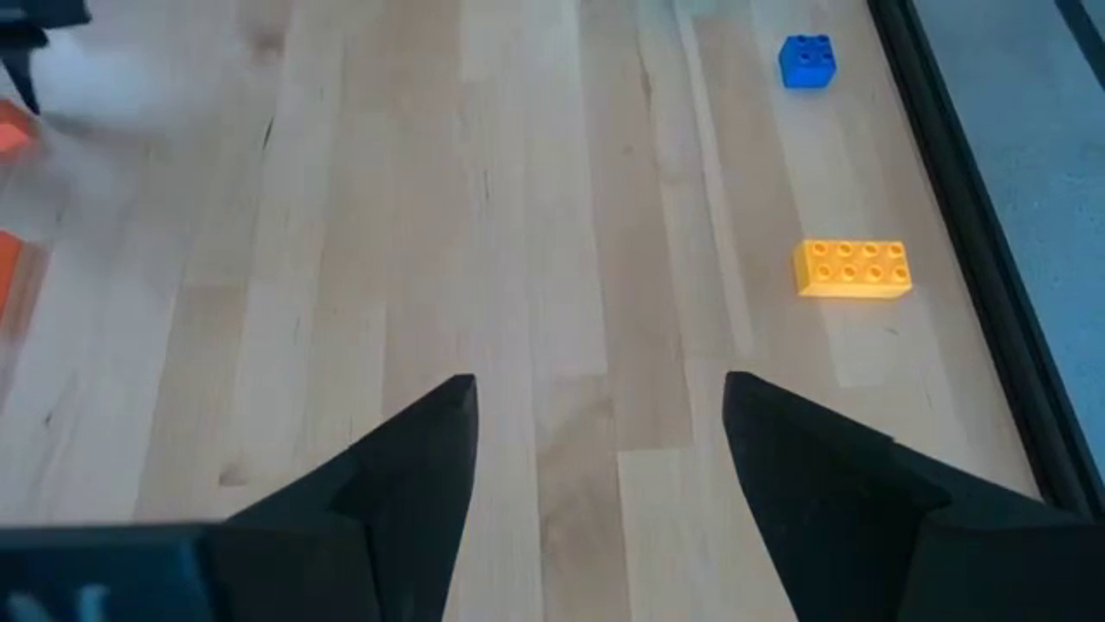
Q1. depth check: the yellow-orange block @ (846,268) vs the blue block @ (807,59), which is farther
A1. the blue block

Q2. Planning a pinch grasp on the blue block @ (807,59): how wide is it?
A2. about 3.9 cm

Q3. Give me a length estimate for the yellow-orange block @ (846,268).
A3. about 6.8 cm

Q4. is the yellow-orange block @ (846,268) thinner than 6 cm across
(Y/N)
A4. Y

